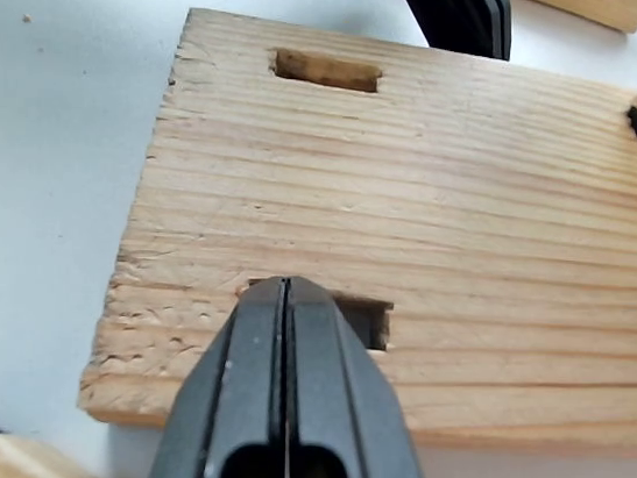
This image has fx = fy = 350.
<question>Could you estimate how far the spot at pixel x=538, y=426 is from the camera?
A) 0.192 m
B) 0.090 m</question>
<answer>B</answer>
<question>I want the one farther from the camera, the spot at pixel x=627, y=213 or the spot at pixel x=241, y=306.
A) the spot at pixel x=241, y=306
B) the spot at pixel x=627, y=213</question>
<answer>B</answer>
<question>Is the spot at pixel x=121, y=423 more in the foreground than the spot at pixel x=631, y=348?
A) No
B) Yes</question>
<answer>B</answer>
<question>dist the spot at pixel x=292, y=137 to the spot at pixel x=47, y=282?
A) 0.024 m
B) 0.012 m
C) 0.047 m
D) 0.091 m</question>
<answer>D</answer>
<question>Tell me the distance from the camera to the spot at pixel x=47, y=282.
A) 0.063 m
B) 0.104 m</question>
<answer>B</answer>
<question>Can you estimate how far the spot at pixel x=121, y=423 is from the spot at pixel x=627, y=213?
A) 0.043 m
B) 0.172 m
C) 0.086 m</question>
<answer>B</answer>
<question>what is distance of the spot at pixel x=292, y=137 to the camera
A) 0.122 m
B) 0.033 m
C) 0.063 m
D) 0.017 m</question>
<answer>A</answer>
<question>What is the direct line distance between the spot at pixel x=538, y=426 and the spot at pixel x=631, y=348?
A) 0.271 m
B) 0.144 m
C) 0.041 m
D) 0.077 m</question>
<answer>C</answer>
